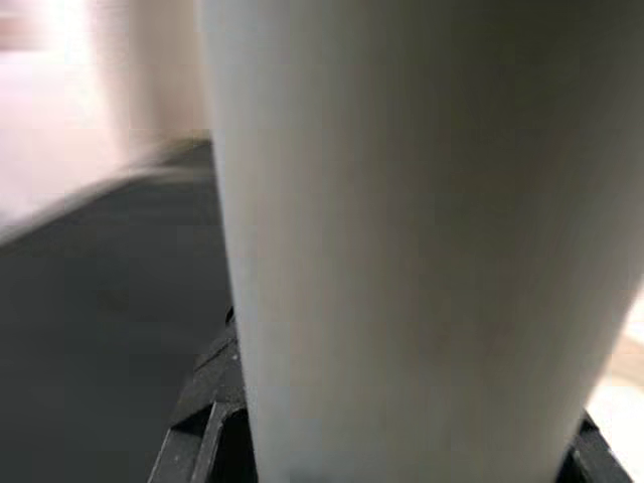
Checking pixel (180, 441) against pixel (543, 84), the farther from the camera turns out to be pixel (180, 441).
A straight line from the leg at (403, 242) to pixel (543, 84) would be 20 millimetres long.
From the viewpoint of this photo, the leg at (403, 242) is 44 millimetres away.
